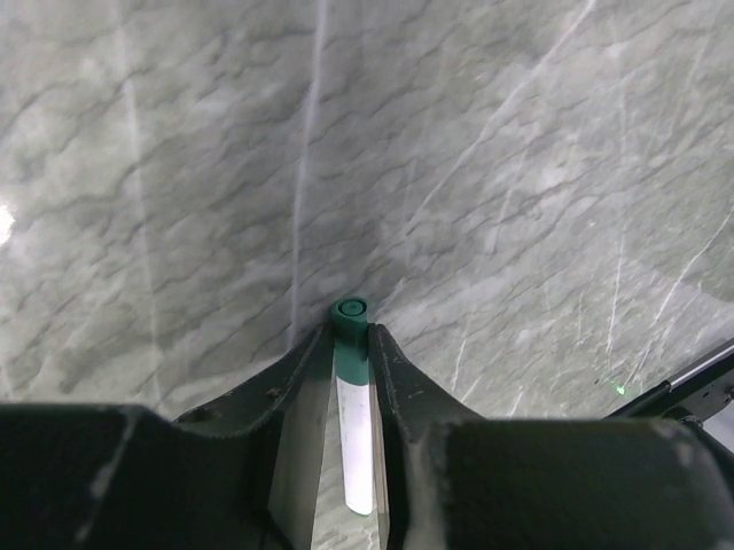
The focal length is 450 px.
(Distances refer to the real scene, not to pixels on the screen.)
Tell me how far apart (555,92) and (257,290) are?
0.111 metres

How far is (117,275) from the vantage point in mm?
112

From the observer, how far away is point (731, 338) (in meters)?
0.326

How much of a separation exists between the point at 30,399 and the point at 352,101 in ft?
0.384

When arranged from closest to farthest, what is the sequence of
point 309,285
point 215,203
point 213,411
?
point 213,411 < point 215,203 < point 309,285

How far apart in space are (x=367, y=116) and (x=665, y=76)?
116 mm

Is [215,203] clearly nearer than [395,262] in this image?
Yes

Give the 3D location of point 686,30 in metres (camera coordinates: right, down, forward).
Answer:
(0.108, -0.083, 0.149)

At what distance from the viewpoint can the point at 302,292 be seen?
0.140m

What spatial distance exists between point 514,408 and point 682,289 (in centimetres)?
11.8

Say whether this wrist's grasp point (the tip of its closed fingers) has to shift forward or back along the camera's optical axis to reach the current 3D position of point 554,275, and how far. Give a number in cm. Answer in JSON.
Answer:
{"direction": "forward", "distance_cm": 4.2}

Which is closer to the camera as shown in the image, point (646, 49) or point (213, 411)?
point (213, 411)

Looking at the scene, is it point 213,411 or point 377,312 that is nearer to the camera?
point 213,411

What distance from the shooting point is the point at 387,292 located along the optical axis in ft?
0.508

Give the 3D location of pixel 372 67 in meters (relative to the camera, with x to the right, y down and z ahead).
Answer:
(0.002, -0.053, 0.112)

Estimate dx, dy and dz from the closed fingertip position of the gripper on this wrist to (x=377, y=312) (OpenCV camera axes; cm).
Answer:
(1.0, -0.6, 0.9)

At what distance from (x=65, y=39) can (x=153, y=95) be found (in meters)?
0.017

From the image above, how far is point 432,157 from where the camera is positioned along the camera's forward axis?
0.133 meters

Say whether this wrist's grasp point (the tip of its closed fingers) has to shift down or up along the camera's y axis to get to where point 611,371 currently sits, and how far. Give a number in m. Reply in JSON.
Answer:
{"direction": "down", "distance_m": 0.039}

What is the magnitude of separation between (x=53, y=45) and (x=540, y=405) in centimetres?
25.7

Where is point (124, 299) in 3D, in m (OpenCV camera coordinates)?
(-0.063, 0.006, 0.116)

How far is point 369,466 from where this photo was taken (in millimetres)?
192

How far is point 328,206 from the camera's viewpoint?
127 millimetres

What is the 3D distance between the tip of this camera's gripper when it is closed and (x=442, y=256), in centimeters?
4.2

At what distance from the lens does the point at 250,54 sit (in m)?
0.099

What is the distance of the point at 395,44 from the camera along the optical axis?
0.365 ft

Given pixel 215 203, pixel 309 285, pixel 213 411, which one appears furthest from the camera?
pixel 309 285
